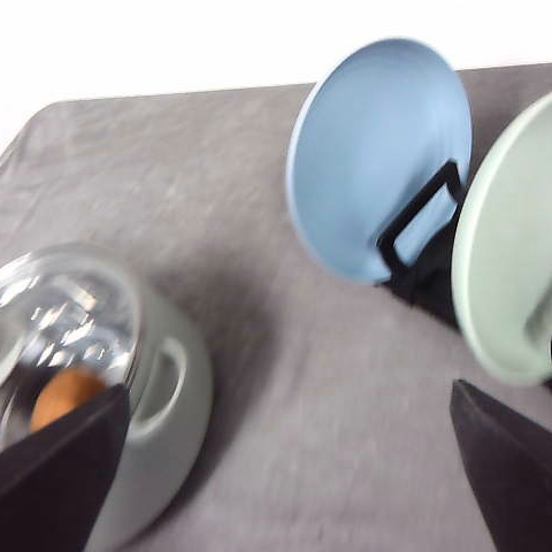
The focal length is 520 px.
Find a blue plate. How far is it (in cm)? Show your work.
Pixel: (388, 117)
Opposite edges: (303, 243), (445, 63)
Span in pixels = √((445 − 303)² + (243 − 63)²) = 229 px
Real span ≈ 19.5 cm
Depth = focal length × real span / span in pixels = 520 × 19.5 / 229 = 44.3 cm
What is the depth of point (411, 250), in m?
0.49
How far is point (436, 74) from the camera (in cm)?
44.6
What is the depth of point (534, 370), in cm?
37.8
